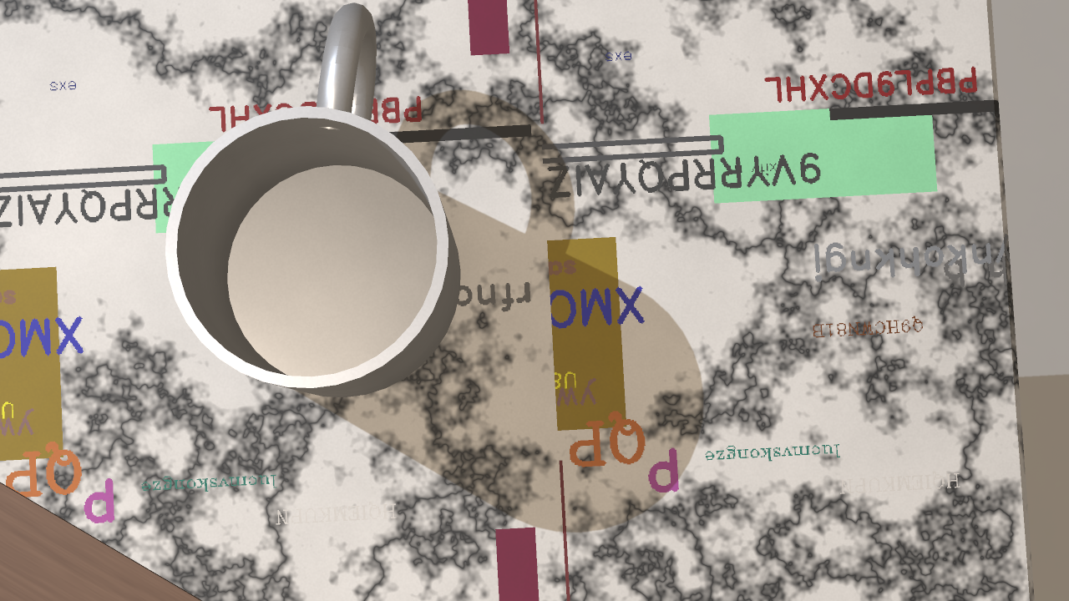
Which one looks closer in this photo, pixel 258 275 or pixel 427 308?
pixel 427 308

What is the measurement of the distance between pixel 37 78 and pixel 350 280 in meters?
0.116

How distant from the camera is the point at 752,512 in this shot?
2.008 feet

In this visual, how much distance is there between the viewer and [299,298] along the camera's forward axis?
2.010ft

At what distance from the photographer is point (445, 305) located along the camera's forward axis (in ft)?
1.845

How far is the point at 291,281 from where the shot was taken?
613 millimetres

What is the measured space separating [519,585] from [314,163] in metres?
0.143

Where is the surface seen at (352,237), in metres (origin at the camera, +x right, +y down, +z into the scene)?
(-0.056, -0.019, 0.614)

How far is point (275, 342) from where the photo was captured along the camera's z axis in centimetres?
61.2

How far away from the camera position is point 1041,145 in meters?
1.540

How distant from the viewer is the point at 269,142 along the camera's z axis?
1.811ft

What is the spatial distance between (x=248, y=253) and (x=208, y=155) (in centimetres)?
9.0

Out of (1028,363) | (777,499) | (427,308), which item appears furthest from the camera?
(1028,363)

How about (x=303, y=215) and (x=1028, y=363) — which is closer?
(x=303, y=215)

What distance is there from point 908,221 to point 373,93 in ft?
0.554

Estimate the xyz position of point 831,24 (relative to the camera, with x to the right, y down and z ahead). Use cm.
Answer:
(9.2, -8.6, 62.3)

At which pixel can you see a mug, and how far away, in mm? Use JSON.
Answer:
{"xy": [316, 239], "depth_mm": 614}

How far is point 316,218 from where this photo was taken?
0.614 meters
